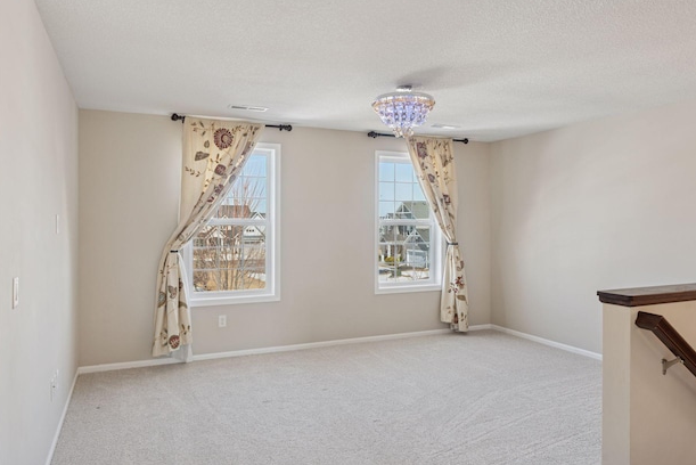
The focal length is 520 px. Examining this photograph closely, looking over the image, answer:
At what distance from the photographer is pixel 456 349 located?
5.56 meters

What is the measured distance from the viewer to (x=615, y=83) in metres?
3.83

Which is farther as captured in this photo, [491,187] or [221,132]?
[491,187]

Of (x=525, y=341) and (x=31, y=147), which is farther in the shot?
(x=525, y=341)

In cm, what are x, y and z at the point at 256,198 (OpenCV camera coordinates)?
(-97, -36, 550)

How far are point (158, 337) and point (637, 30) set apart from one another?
4.47 m

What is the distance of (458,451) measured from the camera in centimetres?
311

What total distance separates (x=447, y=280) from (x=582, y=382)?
2146mm

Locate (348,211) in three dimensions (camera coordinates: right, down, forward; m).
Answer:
(0.00, -0.24, 5.81)

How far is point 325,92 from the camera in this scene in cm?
412

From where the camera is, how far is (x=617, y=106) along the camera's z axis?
456 centimetres

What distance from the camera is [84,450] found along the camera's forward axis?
312cm

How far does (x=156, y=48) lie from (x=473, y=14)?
186 cm

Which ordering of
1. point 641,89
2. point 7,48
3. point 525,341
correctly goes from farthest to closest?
point 525,341 > point 641,89 > point 7,48

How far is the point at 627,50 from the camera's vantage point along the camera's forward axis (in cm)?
311

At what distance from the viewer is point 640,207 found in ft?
15.5

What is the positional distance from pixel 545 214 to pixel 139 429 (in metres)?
4.58

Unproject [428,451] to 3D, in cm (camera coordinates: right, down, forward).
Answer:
(49, 132, 310)

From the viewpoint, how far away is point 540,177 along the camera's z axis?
19.2 ft

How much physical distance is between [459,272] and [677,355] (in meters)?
3.86

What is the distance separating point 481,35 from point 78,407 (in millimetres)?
3759

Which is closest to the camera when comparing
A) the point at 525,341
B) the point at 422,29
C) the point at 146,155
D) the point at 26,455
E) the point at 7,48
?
the point at 7,48

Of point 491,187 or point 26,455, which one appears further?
point 491,187
